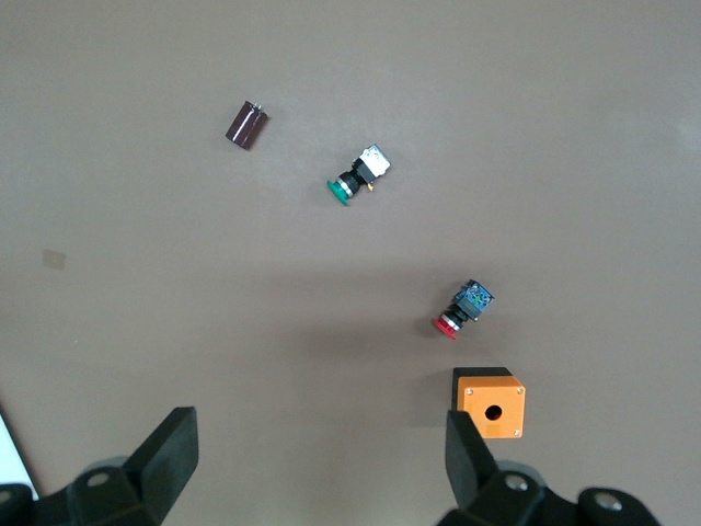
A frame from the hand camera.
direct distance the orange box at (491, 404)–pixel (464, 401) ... 1.3in
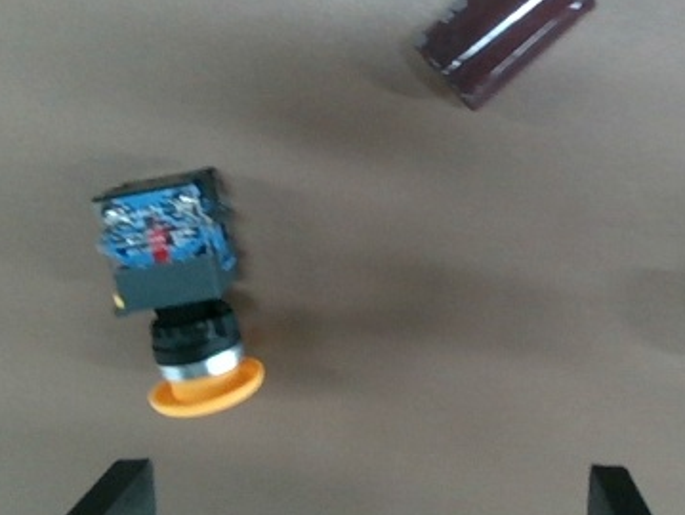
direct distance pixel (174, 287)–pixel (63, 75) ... 3.2in
